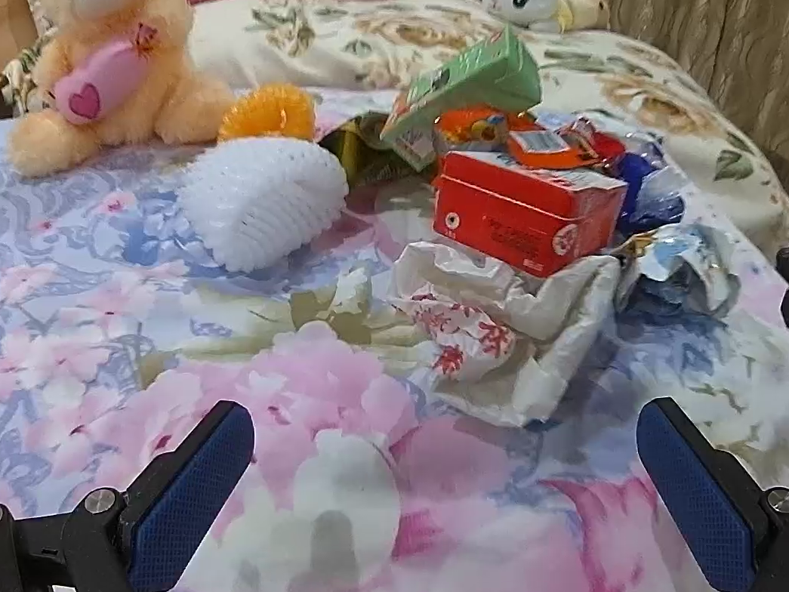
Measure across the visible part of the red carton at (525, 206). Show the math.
Actual span ≈ 3.3 cm
Opposite edges: (515, 265), (533, 168)
Apparent span = √((533 − 515)² + (265 − 168)²) = 99 px
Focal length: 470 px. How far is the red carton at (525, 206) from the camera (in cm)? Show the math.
Depth = focal length × actual span ÷ apparent span = 470 × 3.3 ÷ 99 = 15.7 cm
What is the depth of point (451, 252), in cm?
15.1
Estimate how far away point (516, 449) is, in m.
0.159
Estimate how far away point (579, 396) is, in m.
0.181
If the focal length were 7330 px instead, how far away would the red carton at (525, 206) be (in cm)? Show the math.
Depth = focal length × actual span ÷ apparent span = 7330 × 3.3 ÷ 99 = 244.3 cm
